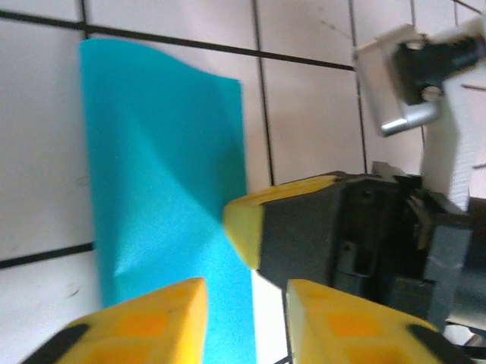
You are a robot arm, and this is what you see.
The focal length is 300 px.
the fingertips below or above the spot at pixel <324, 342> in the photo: above
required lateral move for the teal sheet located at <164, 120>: left
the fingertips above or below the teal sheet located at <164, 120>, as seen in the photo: below
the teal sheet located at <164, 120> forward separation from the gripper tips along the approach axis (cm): 8.4
